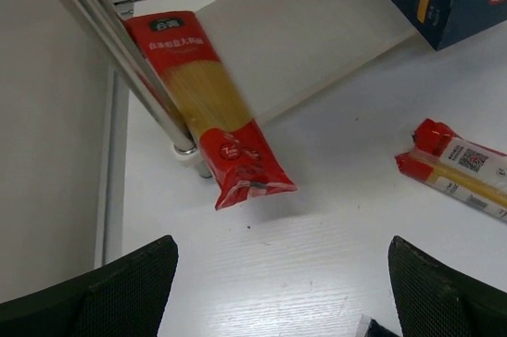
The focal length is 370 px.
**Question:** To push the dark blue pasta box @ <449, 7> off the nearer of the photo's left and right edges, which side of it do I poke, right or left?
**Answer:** left

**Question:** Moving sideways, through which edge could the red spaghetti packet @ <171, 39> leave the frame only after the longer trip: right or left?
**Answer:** right

